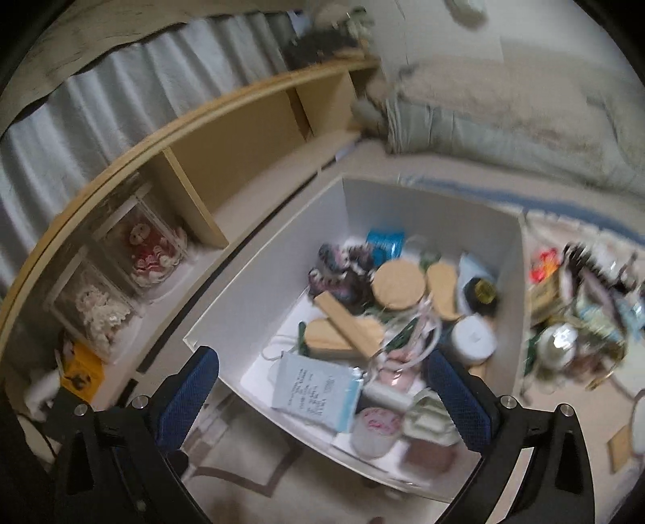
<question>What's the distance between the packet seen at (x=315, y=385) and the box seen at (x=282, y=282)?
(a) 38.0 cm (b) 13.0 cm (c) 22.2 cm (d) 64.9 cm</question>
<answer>b</answer>
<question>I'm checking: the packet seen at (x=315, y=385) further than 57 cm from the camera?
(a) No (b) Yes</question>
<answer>a</answer>
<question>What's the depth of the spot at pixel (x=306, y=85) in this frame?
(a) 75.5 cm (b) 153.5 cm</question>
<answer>a</answer>
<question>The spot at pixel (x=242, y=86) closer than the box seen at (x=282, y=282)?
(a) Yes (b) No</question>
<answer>b</answer>
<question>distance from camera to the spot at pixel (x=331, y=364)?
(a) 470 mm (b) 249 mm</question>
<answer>b</answer>
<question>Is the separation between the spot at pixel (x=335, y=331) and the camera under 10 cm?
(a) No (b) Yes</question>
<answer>a</answer>
